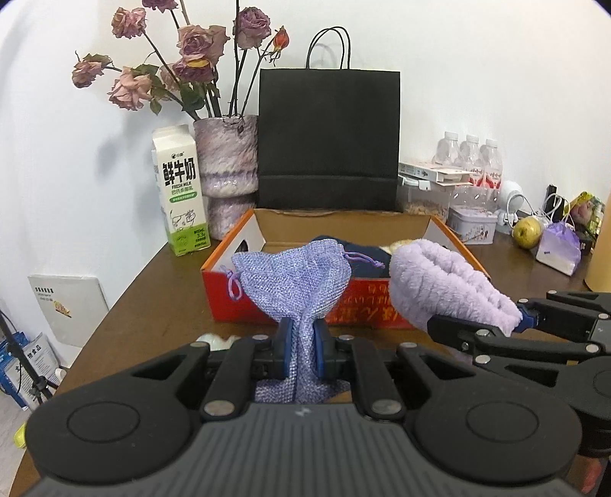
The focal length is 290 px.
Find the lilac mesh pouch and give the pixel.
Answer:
[301, 283]

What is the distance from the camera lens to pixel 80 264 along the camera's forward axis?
688 mm

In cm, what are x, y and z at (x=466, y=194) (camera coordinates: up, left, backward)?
(13.9, -37.3, -56.9)

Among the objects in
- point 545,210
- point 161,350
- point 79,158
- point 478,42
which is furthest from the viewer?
point 545,210

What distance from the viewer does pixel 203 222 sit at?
502 mm

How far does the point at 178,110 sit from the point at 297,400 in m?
0.627

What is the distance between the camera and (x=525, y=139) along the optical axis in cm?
54.3

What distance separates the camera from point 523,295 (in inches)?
13.95

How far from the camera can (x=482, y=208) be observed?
555 mm

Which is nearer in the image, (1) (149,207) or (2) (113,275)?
(1) (149,207)

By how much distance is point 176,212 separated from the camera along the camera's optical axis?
18.25 inches

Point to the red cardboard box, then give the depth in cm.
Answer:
[366,310], 30.0 cm

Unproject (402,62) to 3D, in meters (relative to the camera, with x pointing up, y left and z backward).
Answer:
(0.418, -0.214, -0.490)

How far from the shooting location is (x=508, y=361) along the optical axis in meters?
0.091

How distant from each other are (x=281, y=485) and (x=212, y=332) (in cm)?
29.8

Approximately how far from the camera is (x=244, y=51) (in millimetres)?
363

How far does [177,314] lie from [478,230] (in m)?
0.572

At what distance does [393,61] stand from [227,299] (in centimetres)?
57.3

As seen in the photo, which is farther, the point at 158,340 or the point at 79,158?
the point at 79,158

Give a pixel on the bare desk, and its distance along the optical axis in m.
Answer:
(152, 306), 0.355 m
